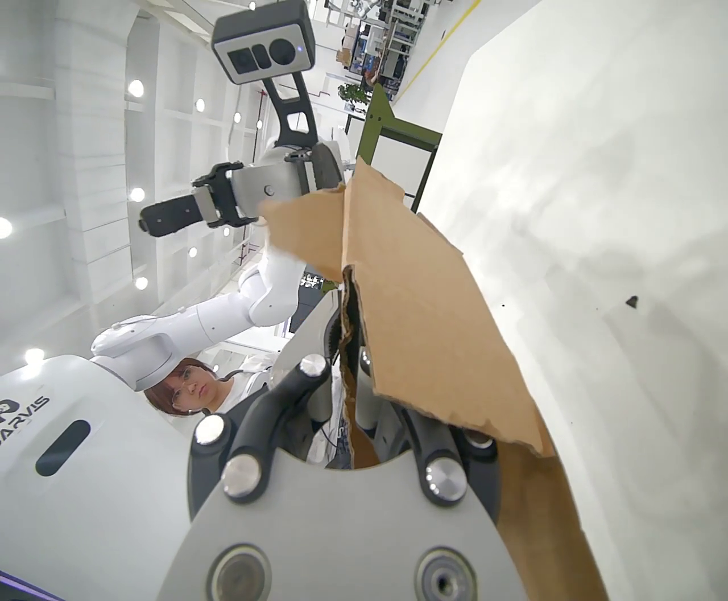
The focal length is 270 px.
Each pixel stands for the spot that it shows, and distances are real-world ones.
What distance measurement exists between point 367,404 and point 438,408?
2.5 cm

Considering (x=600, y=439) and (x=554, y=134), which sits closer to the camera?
(x=600, y=439)

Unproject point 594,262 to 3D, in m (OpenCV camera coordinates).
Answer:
(0.175, -0.018, 0.190)

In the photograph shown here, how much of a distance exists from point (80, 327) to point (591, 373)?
515.7cm

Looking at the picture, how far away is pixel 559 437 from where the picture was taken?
18.6 centimetres

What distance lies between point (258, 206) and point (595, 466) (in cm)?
30.1

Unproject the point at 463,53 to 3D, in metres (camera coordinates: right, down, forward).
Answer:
(0.767, -1.686, 1.856)

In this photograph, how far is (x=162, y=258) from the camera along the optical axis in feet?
14.626

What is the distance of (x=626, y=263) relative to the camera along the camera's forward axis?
0.166m

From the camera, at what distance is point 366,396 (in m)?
0.084

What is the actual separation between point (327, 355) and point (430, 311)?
38 millimetres

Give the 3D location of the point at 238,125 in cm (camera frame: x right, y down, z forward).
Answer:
(-252.8, -336.5, 552.5)

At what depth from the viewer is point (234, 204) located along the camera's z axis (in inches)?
8.50

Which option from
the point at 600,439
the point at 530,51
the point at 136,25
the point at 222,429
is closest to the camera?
the point at 222,429

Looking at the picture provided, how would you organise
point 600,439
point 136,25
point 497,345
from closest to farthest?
1. point 497,345
2. point 600,439
3. point 136,25

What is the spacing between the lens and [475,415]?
72 millimetres

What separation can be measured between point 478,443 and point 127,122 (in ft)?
17.599

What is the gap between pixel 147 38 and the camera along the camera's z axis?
3.278 m

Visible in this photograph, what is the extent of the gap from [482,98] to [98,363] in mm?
769

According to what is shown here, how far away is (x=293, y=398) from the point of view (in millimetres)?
74

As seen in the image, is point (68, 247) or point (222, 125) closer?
point (68, 247)

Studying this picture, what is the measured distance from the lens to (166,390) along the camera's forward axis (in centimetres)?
83.9

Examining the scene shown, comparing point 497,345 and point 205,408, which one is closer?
point 497,345
